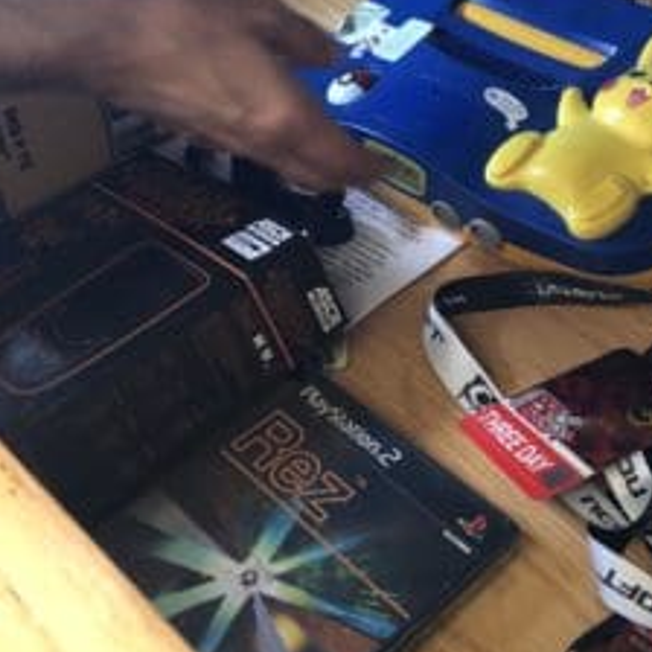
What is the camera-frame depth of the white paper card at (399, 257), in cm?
77.3
